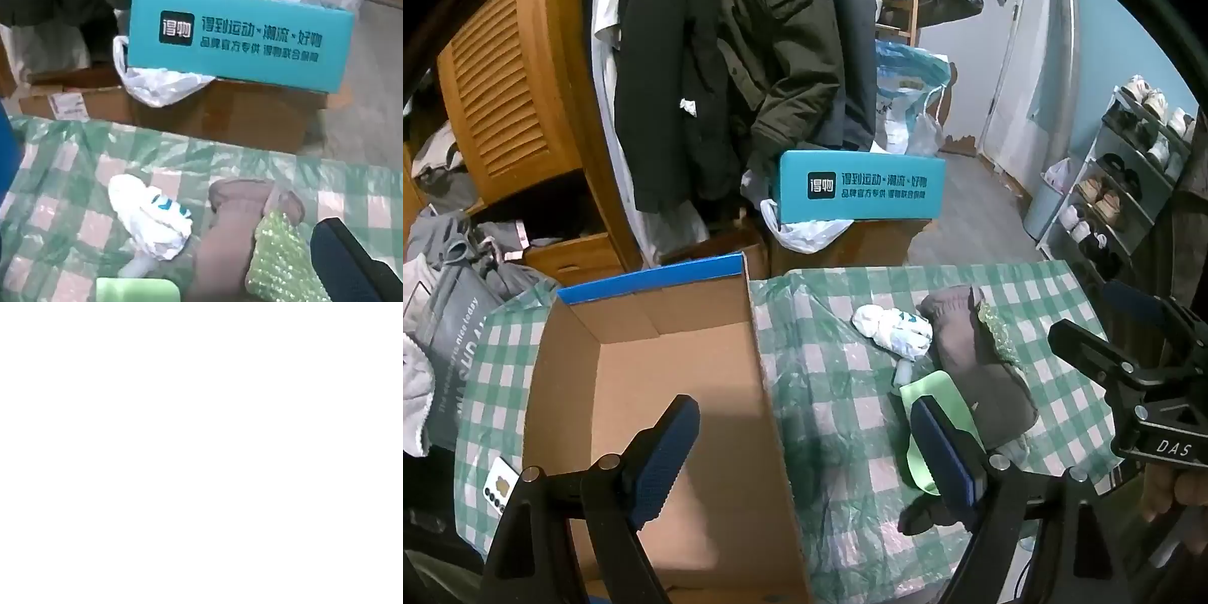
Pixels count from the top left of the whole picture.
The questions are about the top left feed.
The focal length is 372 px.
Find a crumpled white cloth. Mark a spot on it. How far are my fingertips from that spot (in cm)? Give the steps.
Where the fingertips would meet: pixel (159, 219), depth ≈ 12.9 cm
Crumpled white cloth: pixel (152, 215), depth ≈ 31.5 cm
Ahead = object depth − fingertip depth = 31.5 − 12.9 = 18.6 cm
Right of the fingertips ≈ -0.5 cm
Down from the fingertips ≈ 4.9 cm
Total distance = √(ahead² + right² + down²) = √(18.6² + (-0.5)² + 4.9²) = 19.2 cm
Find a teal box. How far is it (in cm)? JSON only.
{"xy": [239, 38], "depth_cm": 53.9}
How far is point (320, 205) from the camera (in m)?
0.356
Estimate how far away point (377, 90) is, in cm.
102.9
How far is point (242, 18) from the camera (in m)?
0.524
